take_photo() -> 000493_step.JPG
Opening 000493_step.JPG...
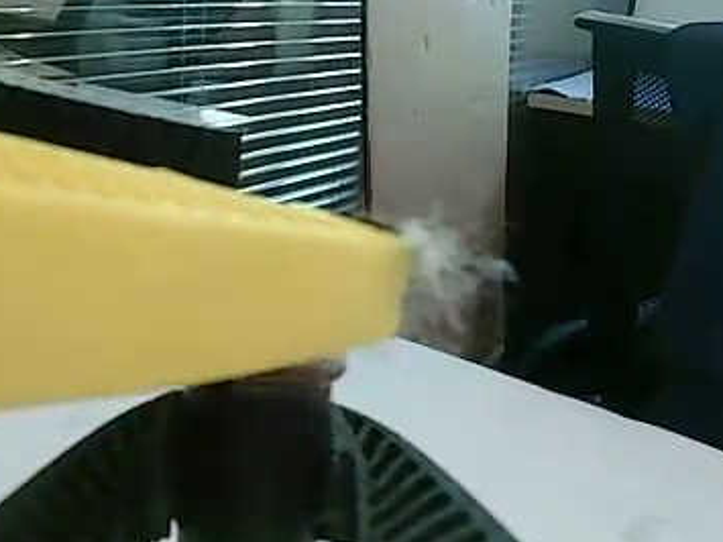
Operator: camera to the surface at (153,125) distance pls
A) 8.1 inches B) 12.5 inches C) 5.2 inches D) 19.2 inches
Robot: C
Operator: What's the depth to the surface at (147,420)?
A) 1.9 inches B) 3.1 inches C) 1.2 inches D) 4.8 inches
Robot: D
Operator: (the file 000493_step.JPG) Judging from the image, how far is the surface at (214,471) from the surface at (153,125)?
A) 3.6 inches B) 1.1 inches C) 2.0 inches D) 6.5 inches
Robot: C
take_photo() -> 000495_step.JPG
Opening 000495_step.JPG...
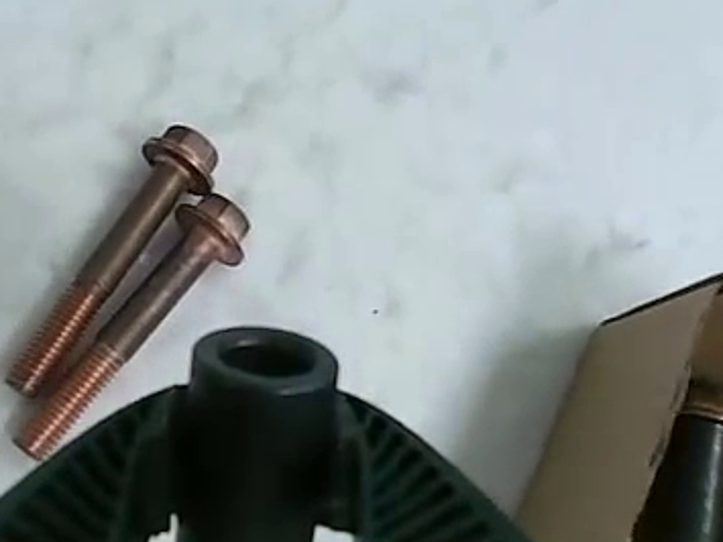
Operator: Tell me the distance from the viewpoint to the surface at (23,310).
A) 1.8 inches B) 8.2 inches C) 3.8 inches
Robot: B
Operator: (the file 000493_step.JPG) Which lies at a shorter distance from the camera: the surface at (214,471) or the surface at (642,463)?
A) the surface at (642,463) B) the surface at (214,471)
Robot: B
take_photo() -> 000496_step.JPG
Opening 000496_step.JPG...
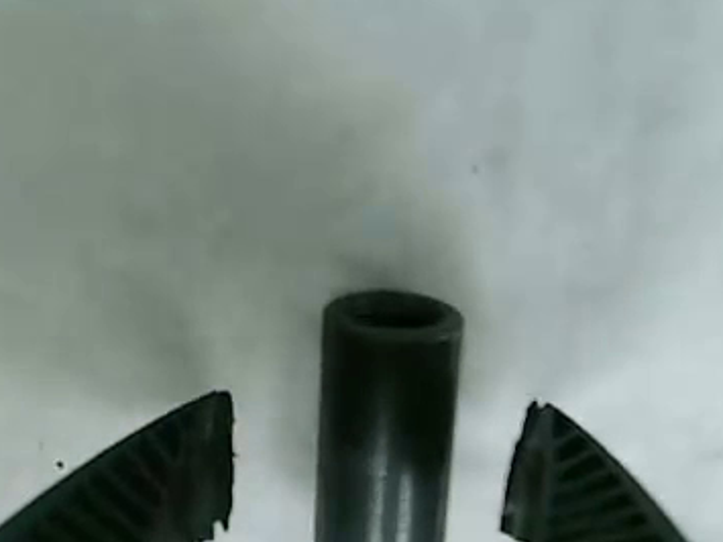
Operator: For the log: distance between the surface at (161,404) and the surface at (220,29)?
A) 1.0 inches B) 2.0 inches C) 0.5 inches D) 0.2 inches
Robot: B
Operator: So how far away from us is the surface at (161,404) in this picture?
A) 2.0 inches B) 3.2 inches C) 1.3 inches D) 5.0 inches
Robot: D
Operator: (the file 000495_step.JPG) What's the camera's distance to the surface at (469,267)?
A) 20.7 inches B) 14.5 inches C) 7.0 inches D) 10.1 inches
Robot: D
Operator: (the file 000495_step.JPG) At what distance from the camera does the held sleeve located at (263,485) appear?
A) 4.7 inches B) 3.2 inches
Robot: A
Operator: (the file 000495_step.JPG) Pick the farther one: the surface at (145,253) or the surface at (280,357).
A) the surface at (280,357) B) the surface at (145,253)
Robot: B
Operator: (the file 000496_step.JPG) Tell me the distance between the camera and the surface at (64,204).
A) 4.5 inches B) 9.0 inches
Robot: A
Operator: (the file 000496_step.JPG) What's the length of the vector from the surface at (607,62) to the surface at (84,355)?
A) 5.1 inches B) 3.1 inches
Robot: B
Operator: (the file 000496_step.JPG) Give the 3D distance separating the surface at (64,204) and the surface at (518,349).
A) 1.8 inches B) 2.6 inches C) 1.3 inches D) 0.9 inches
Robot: B
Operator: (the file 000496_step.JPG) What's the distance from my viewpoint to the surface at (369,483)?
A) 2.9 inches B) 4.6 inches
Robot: B
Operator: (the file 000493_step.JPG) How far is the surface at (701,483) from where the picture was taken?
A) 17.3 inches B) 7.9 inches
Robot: A
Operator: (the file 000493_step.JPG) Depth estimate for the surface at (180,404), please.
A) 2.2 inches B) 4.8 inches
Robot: B
